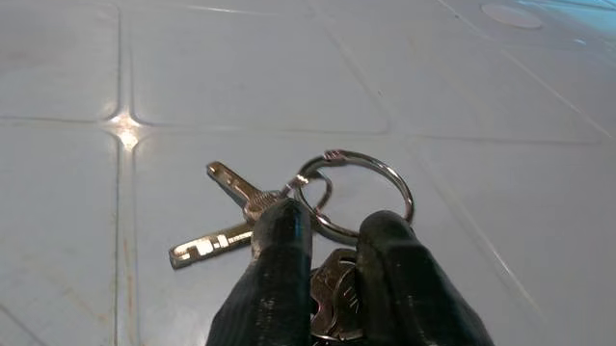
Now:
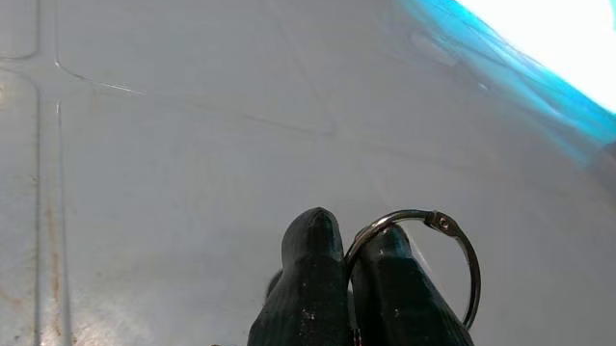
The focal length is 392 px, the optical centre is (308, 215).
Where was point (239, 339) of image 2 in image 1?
hidden
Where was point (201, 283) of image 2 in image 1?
hidden
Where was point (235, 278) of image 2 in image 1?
hidden
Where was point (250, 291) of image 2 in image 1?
hidden
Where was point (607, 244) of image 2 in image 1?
out of view
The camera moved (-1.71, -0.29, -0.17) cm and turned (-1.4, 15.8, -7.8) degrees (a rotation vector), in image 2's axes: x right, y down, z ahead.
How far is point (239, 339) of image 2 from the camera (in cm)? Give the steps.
Match in image 1: hidden, so can't triangulate
Depth by eye ≈ 9.4 cm
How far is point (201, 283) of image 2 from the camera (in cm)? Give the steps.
Match in image 1: hidden, so can't triangulate
Depth by eye ≈ 9.8 cm
